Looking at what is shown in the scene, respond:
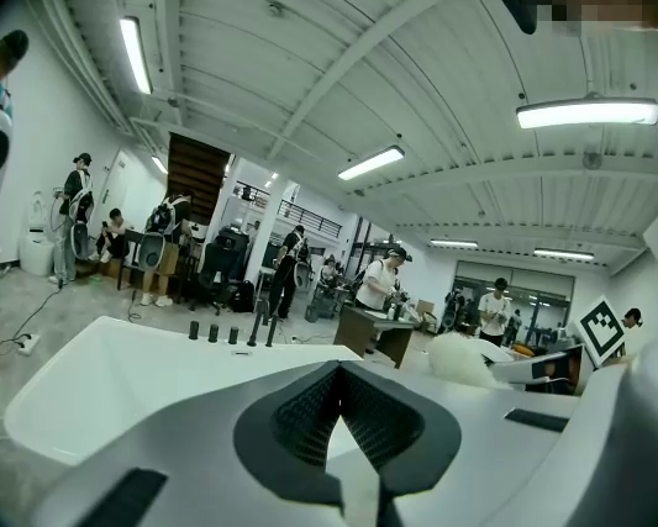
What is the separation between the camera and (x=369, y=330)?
163.7 cm

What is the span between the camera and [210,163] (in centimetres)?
330.8

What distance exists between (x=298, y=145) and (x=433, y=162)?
6.668 ft

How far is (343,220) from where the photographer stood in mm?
5497

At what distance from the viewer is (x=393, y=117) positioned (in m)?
1.710

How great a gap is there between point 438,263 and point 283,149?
4.896 metres

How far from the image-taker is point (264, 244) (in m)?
3.280

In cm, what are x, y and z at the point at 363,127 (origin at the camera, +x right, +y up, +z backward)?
(40.7, 167.8, -200.5)

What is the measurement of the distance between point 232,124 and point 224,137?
297mm

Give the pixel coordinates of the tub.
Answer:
(90, 384)

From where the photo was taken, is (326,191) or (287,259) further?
(326,191)

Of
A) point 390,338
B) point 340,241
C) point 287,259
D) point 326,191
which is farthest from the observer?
point 340,241

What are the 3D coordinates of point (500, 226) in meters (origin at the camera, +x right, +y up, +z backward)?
(3.396, 0.787, -2.876)

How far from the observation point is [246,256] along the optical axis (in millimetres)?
3506

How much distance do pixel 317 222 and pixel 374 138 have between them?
3.478 meters

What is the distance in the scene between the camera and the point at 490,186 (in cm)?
207.9

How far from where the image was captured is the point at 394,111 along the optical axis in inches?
63.93

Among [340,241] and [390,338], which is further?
[340,241]
